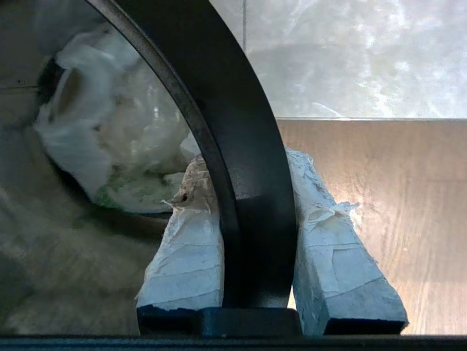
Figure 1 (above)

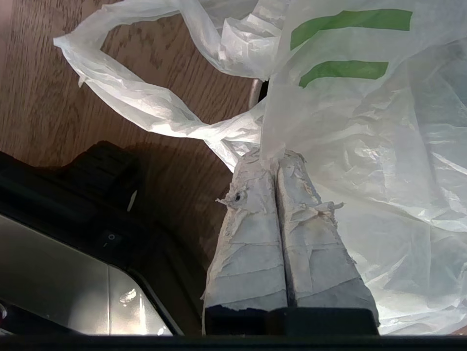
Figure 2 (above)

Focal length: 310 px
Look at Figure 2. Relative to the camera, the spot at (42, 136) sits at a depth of 0.58 m.
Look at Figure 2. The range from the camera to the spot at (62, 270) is 0.30 m.
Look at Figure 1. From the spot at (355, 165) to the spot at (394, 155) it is 0.09 m.
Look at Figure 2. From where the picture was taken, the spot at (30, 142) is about 0.59 m away.
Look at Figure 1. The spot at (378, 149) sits 0.68 m from the camera.
